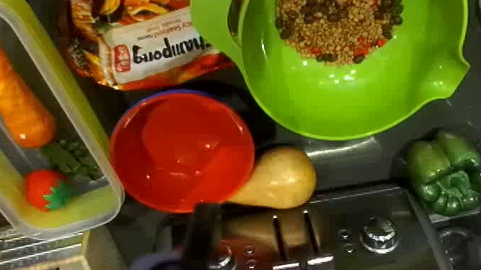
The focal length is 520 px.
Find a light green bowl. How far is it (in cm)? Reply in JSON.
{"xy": [338, 103], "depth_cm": 51.1}
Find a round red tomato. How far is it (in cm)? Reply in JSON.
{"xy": [41, 188], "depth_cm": 52.2}
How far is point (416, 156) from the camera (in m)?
0.56
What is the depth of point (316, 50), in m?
0.50
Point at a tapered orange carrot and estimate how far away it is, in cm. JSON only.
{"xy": [12, 90], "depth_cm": 46.3}
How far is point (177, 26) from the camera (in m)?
0.44
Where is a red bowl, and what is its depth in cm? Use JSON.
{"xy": [180, 144], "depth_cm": 54.8}
